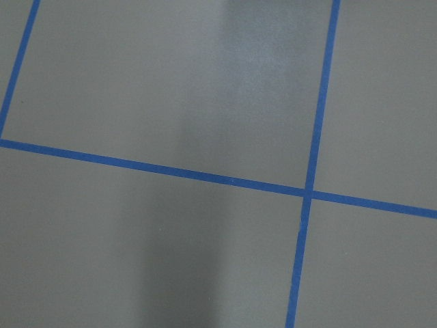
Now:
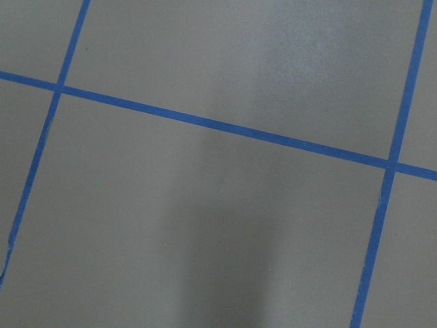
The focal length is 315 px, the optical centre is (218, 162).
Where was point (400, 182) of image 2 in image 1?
[316, 207]
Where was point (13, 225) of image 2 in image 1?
out of view
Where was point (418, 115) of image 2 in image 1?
[327, 148]
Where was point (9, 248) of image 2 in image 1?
out of view
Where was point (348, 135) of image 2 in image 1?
[269, 169]
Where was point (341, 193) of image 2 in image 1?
[267, 222]
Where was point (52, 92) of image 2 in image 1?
out of view
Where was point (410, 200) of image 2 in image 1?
[326, 223]
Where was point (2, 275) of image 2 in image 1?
out of view
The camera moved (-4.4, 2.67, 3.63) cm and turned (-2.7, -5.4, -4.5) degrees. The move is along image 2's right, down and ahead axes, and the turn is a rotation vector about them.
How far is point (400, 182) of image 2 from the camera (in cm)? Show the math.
In image 1: (316, 207)
Lens distortion: small
With the camera's turn undone = (316, 207) rotated by (2.7, 5.4, 4.5) degrees = (345, 202)
Shift in x = 345 - 400 = -55 px
Pixels from centre = 345 - 218 = 127 px
Depth = (focal length × move right - pixels from centre × move ahead) / shift = (315 × (-4.4) - 127 × 3.63) / (-55) = (-1386 - 461.01) / (-55) = -1847.01 / (-55) = 33.6 cm
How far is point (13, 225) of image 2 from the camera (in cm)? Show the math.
In image 1: out of view, so can't triangulate
Depth by eye ≈ 39.2 cm
